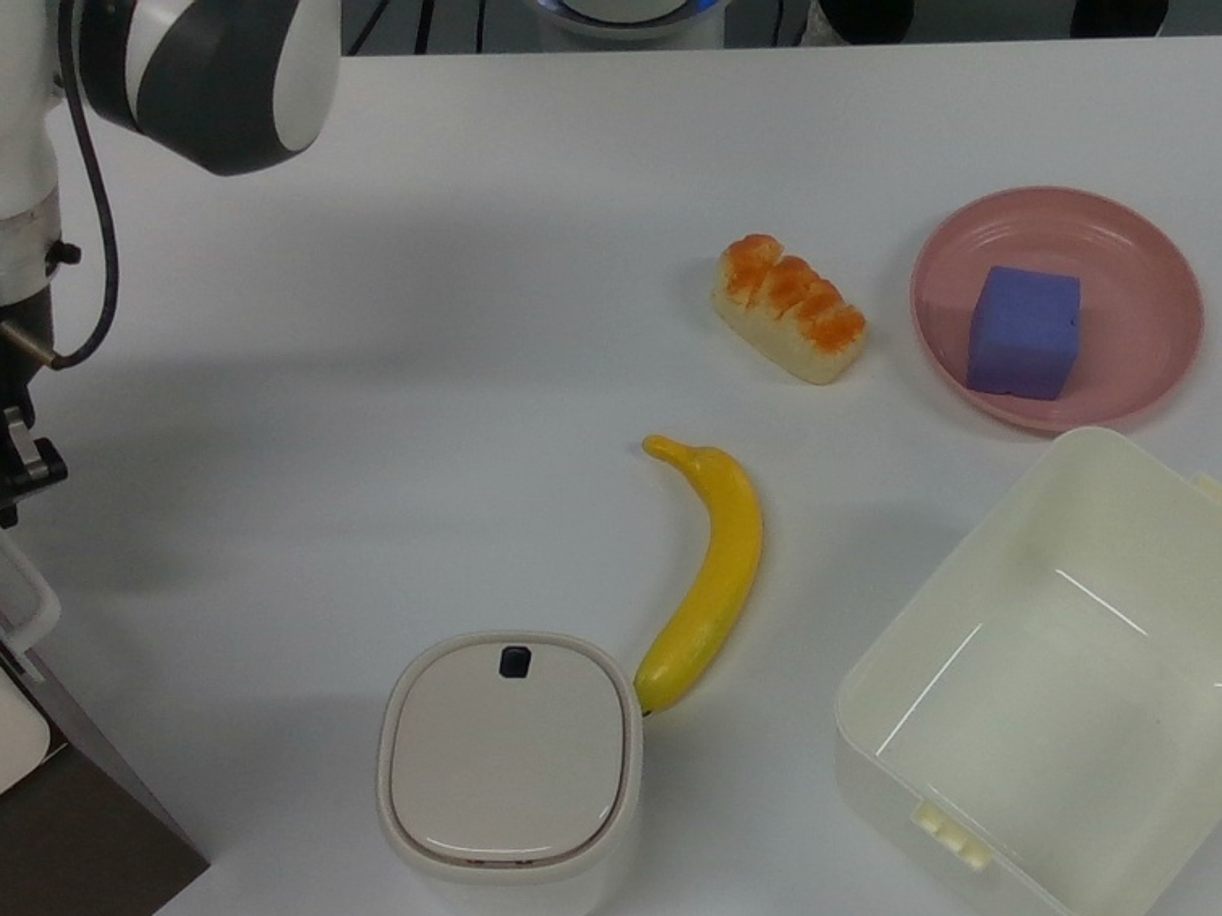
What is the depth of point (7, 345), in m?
0.672
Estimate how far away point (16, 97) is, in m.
0.585
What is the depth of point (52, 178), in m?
0.637
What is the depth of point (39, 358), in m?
0.698
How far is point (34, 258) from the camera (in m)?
0.646
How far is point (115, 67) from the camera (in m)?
0.621
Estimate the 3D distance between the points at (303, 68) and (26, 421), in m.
0.230
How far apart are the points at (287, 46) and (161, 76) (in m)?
0.055
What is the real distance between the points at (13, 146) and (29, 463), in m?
0.171
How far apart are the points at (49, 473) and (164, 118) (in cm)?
19.3
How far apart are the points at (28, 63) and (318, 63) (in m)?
0.117
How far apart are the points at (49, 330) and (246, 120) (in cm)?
16.0
